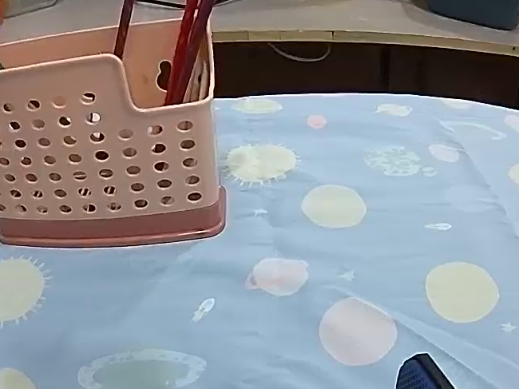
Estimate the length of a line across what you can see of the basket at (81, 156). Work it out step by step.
Physical size: about 15.8 cm
Edges: (73, 32), (93, 246)
Size in pixels = sqrt((93 - 73)^2 + (246 - 32)^2) = 215 px
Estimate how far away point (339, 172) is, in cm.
40.6
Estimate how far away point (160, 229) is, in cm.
35.9
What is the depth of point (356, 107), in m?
0.492
